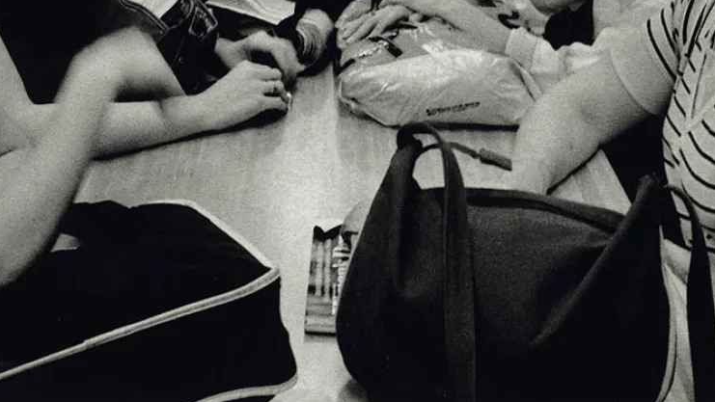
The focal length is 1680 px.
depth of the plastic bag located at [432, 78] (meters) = 2.20
